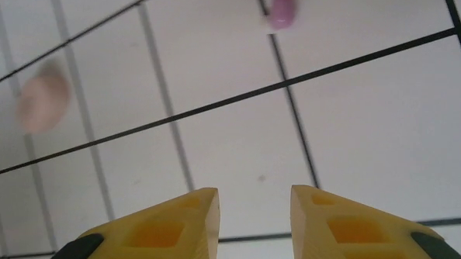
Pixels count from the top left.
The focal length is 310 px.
Turning the picture a quarter turn counterclockwise, is the pale pink earbud at pixel (43, 101) then above or below the small rounded lilac-pink plastic earbud at pixel (282, 15)?

below

Camera's-eye view: which sideways move, left or right, would risk hitting the pale pink earbud at pixel (43, 101)?

left

Going from the top of the image toward the bottom, which do you get to later: the pale pink earbud at pixel (43, 101) or the small rounded lilac-pink plastic earbud at pixel (282, 15)?

the pale pink earbud

